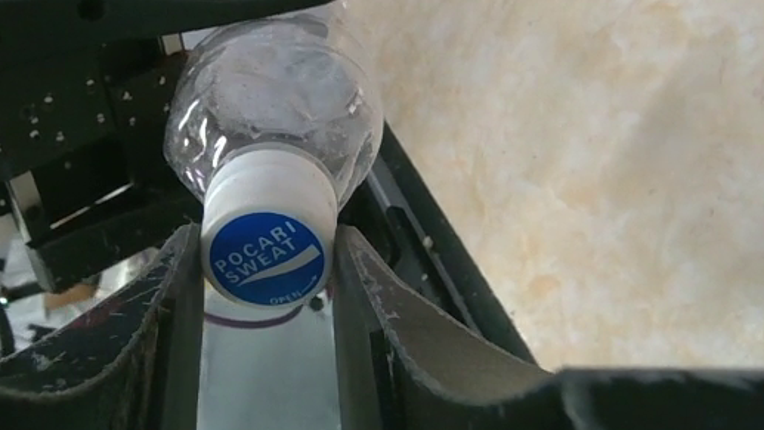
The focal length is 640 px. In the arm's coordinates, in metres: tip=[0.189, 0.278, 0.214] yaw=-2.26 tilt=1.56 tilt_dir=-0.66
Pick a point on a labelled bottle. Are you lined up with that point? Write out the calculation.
Labelled bottle: at (278, 118)
Spot straight below the gripper: (273, 237)
Error right in the picture ≈ 0.005 m
Error up in the picture ≈ 0.031 m
Picture right, in the arm's axes = (cos(yaw), sin(yaw)) = (cos(-2.26), sin(-2.26)) = (-0.636, -0.772)
Picture up, in the arm's axes = (-sin(yaw), cos(yaw)) = (0.772, -0.636)
Move = error right · picture right + error up · picture up = 0.005 · (-0.636, -0.772) + 0.031 · (0.772, -0.636) = (0.021, -0.024) m
New position = tip + move = (0.189, 0.278) + (0.021, -0.024) = (0.210, 0.254) m
Length of the move = √(0.021² + (-0.024)²) = 0.032 m
Lined up (within 0.02 m)? 0.032 ≥ 0.02, so no
